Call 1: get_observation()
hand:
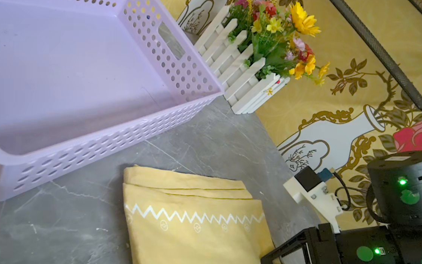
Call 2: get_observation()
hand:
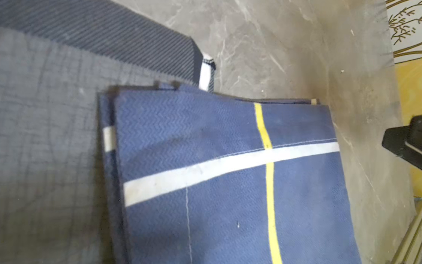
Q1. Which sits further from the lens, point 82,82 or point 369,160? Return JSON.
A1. {"value": "point 369,160"}

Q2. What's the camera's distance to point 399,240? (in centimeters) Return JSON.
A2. {"value_cm": 38.5}

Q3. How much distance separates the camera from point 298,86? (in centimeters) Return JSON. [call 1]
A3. {"value_cm": 71.4}

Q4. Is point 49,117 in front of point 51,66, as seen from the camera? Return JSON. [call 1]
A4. {"value": true}

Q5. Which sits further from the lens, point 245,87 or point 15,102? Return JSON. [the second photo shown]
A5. {"value": "point 245,87"}

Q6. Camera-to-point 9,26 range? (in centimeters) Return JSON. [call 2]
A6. {"value_cm": 7.3}

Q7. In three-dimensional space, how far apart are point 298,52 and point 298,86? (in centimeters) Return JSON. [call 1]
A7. {"value_cm": 18.7}

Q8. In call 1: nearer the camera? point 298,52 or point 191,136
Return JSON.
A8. {"value": "point 191,136"}

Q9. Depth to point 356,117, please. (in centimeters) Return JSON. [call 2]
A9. {"value_cm": 31.7}

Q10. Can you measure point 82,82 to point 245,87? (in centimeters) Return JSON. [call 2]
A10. {"value_cm": 11.2}

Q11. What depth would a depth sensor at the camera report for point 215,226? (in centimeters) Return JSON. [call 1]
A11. {"value_cm": 33.3}

